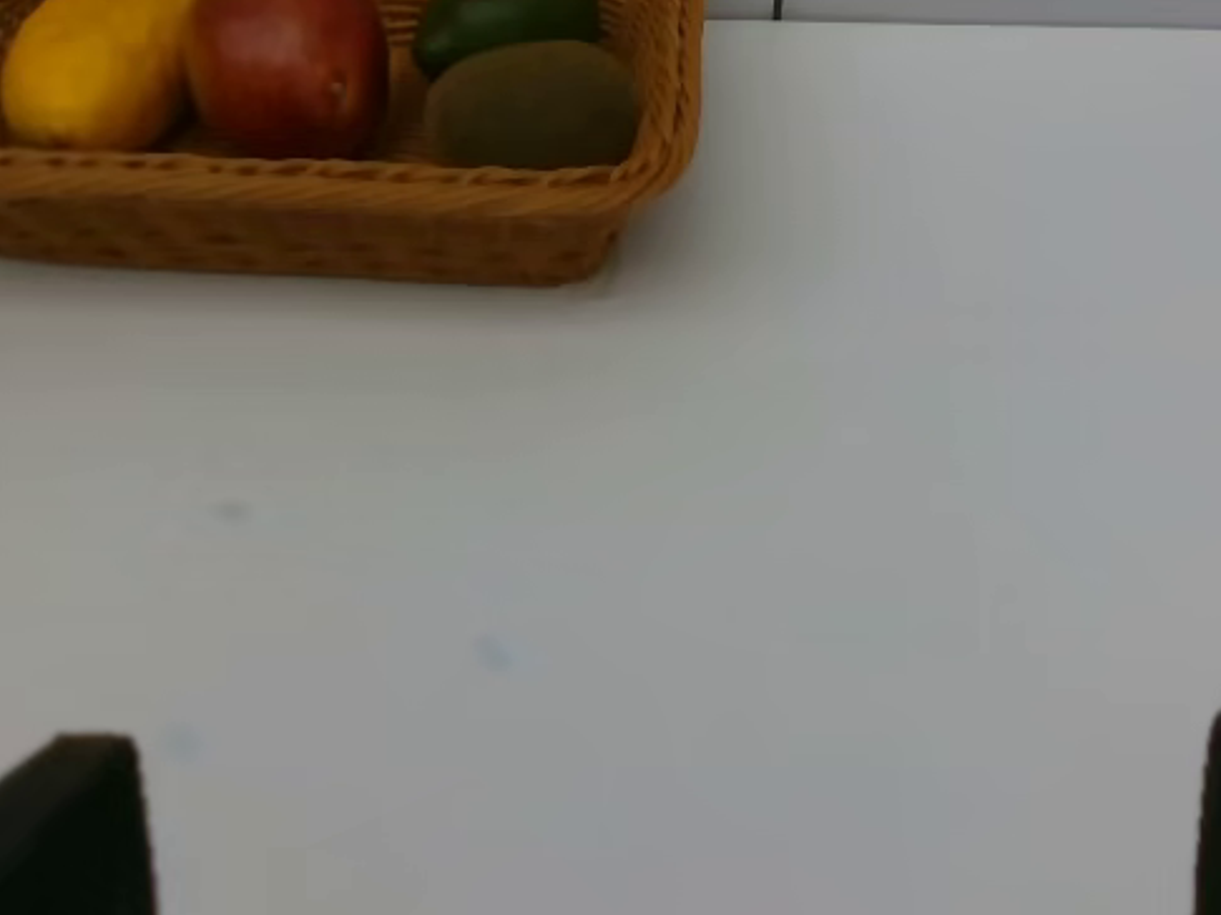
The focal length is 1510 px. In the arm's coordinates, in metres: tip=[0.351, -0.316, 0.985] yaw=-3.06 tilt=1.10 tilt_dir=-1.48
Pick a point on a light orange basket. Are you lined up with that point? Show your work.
Light orange basket: pixel (277, 217)
Spot straight below the gripper: below the picture
Offset right in the picture ≈ -0.123 m
Offset up in the picture ≈ 0.332 m
Picture right, in the arm's axes = (cos(yaw), sin(yaw)) = (cos(-3.06), sin(-3.06)) = (-0.997, -0.082)
Picture up, in the arm's axes = (-sin(yaw), cos(yaw)) = (0.082, -0.997)
Move = offset right × picture right + offset up × picture up = -0.123 × (-0.997, -0.082) + 0.332 × (0.082, -0.997) = (0.150, -0.321) m
Goal = tip + move = (0.351, -0.316) + (0.150, -0.321) = (0.501, -0.637) m
Length of the move = √(0.150² + (-0.321)²) = 0.354 m
Lined up (within 0.02 m)? 0.354 ≥ 0.02, so no
